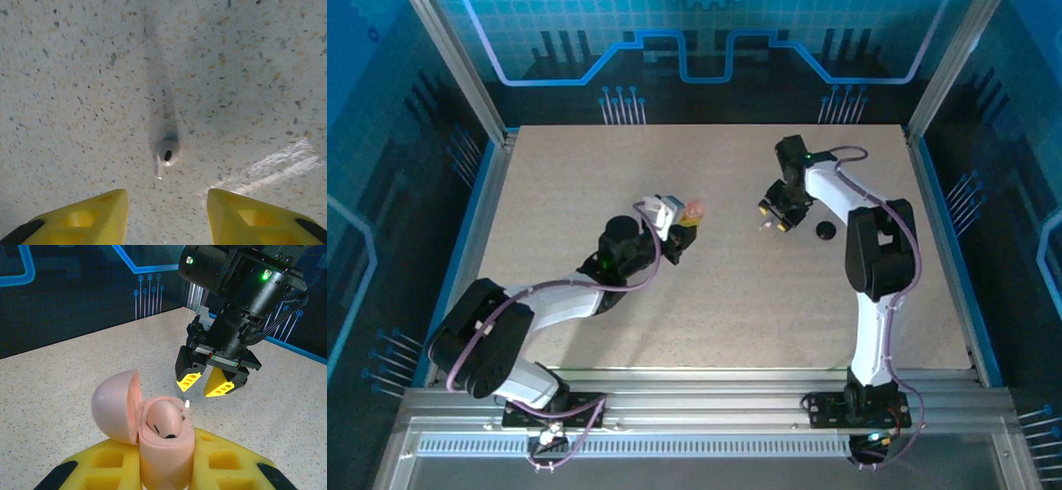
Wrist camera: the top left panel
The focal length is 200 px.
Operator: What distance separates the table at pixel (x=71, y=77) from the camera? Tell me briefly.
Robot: Roughly 12.6 cm.
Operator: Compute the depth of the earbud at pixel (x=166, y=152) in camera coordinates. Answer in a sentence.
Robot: It's about 11.2 cm away.
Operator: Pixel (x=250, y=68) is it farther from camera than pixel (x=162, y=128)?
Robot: No.
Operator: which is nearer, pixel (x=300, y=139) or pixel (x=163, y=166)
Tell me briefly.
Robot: Pixel (x=300, y=139), I think.
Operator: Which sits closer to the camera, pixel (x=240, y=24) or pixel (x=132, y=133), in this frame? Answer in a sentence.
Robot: Pixel (x=240, y=24) is closest.
